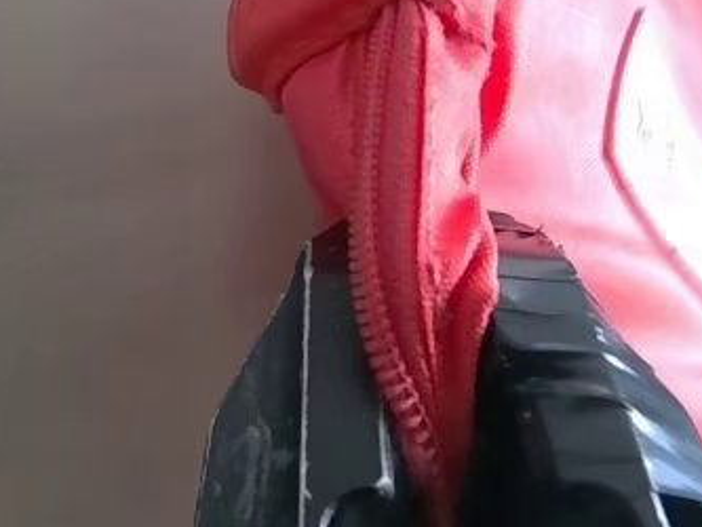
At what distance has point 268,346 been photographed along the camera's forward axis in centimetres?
6.4

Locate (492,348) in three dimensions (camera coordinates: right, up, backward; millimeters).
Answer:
(10, -6, -63)

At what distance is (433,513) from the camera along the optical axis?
0.07 m

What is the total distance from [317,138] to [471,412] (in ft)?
0.11

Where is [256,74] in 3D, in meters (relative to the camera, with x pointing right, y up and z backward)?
(-0.011, 0.022, -0.093)

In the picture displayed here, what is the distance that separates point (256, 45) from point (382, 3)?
20 mm

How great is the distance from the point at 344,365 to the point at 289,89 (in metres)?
0.04

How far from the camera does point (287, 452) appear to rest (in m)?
0.06

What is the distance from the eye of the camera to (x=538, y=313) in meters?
0.07

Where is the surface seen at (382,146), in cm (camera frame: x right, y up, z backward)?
(0.3, 1.0, -6.7)

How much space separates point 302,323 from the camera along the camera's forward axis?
6.4 centimetres

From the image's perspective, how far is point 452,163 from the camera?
0.07 m

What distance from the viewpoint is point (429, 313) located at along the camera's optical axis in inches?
2.50

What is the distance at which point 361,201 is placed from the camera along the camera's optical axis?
0.07m

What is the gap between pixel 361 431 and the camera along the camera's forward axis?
0.189 ft
